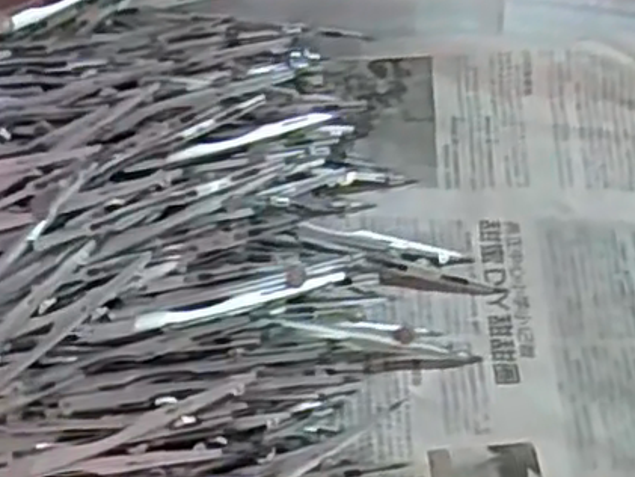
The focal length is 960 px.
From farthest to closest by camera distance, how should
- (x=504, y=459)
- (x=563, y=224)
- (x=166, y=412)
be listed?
1. (x=563, y=224)
2. (x=504, y=459)
3. (x=166, y=412)

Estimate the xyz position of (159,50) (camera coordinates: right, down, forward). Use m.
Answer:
(-0.071, -0.084, 0.421)

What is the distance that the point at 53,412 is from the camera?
1.153ft

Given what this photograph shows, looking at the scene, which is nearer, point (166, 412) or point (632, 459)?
point (166, 412)

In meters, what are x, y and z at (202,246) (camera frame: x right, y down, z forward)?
(-0.045, 0.003, 0.375)

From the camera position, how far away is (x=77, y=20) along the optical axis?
1.383ft

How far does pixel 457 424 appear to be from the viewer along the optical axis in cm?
39.0

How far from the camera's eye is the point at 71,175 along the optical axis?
0.375 metres

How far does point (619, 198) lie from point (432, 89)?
9.5 centimetres

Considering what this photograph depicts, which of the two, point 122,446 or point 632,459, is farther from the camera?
point 632,459

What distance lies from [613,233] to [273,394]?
170mm

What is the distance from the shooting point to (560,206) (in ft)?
1.421

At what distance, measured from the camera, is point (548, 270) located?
0.421m

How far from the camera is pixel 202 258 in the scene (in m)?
0.381

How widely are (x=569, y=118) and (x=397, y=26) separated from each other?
90mm

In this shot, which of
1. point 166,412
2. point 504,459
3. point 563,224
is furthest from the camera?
point 563,224

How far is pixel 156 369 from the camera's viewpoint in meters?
0.358

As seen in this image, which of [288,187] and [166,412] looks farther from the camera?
[288,187]

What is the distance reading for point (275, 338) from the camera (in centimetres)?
37.5

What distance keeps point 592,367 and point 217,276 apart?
0.154 metres

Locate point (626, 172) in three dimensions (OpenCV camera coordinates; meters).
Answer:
(0.135, -0.029, 0.441)

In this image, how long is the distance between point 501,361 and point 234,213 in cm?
12.4

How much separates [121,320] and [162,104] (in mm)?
92
